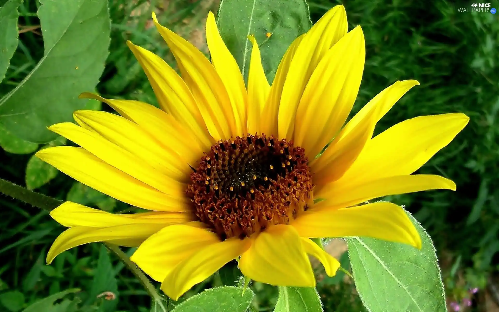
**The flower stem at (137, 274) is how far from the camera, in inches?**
9.6 inches

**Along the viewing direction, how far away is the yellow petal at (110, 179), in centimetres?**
22.4 centimetres

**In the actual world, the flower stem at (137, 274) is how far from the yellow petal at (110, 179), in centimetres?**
3.8 centimetres

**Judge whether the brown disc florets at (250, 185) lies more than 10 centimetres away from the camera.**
Yes

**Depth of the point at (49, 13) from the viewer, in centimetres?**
26.4 centimetres

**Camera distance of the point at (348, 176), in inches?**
8.7 inches

